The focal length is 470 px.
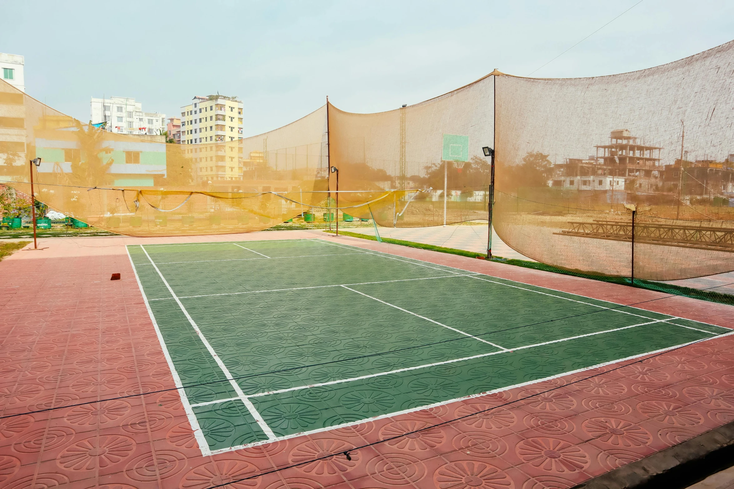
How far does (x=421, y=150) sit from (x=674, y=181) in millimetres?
5853

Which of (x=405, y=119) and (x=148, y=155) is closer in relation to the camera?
(x=405, y=119)

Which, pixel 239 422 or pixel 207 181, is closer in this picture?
pixel 239 422

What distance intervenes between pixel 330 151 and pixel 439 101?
6.06 meters

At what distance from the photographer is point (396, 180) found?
12.6 m

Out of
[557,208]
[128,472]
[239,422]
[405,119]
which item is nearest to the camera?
[128,472]

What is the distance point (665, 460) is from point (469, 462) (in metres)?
1.17

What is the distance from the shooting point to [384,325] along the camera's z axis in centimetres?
578

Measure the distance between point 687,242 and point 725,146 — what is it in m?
1.37

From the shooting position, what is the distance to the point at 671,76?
6.85 meters

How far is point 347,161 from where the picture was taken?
15.0 meters

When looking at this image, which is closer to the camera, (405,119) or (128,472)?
(128,472)

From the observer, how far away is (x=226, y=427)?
3172 millimetres

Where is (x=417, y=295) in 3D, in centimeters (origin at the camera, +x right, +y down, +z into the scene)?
(81, 83, 751)

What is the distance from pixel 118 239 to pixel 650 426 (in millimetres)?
17182

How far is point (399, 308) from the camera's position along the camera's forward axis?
21.8 ft

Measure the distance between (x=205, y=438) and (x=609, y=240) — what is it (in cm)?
743

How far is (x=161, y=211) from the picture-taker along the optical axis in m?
14.6

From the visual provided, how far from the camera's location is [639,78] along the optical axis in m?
7.30

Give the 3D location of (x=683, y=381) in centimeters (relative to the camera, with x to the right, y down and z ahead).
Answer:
(272, 118, 400)

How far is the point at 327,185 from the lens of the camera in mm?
16516

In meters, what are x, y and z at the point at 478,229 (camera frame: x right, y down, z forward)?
(5.82, -0.80, 24.31)

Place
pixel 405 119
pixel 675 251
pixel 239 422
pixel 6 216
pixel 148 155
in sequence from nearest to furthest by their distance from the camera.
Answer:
pixel 239 422 → pixel 675 251 → pixel 405 119 → pixel 148 155 → pixel 6 216
